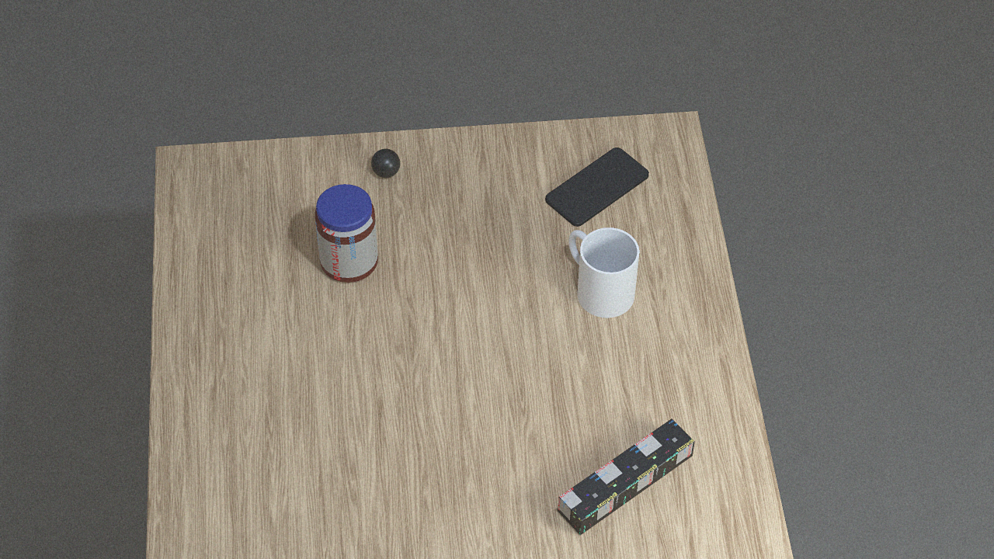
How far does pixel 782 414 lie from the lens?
10.743ft

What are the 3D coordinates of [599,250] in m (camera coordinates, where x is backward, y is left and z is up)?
(-2.557, -0.142, 0.040)

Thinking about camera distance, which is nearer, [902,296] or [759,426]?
[759,426]

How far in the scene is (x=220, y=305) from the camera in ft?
8.414

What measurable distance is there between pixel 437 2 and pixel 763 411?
3.882ft

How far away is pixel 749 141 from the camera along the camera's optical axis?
3662 mm

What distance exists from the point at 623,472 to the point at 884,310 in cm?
120.2

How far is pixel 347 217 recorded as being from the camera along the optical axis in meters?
2.497

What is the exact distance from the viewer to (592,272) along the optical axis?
97.95 inches

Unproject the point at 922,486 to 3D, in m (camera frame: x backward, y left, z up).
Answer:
(-3.186, -0.734, -0.356)

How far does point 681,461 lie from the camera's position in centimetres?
240.8

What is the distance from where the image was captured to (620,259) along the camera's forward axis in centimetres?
256.7

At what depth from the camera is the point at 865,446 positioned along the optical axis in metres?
3.235

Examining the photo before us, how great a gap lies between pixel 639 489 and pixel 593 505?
0.076 metres

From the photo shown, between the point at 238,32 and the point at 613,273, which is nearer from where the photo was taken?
the point at 613,273

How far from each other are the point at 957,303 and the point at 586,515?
1.348m

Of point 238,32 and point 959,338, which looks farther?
point 238,32
